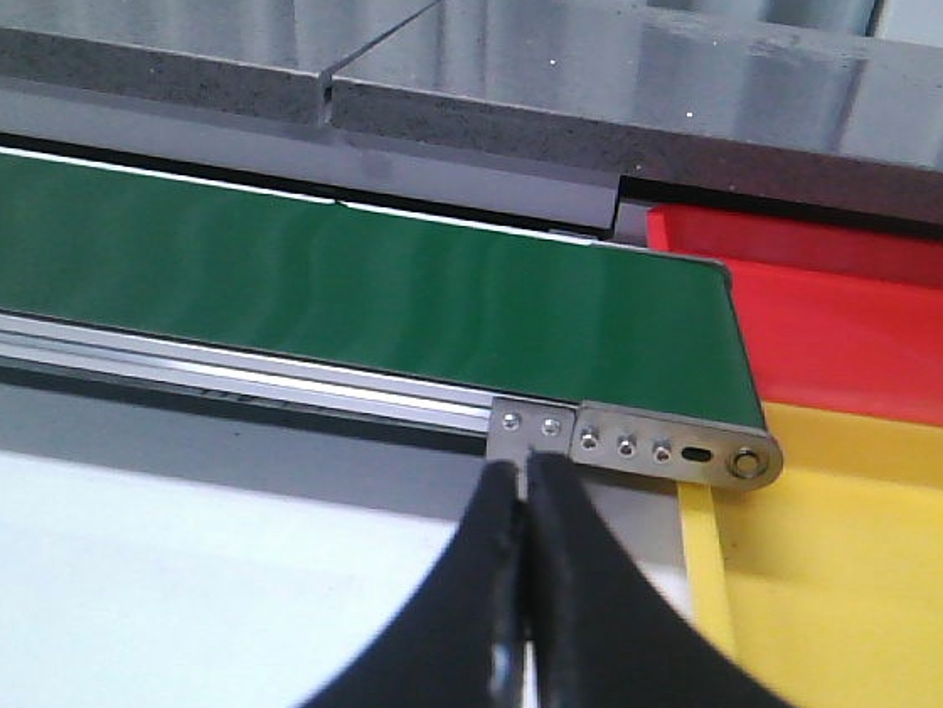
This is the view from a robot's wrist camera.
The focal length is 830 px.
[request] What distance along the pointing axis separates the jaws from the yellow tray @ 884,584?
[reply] approximately 0.188m
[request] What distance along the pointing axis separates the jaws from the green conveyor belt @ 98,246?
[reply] approximately 0.272m
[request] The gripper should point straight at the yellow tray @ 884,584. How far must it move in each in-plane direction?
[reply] right: 0.148m; down: 0.164m
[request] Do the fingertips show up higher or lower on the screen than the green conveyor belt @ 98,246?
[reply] lower
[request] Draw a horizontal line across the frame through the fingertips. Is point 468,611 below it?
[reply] yes
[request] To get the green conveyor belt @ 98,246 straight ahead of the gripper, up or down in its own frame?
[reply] down
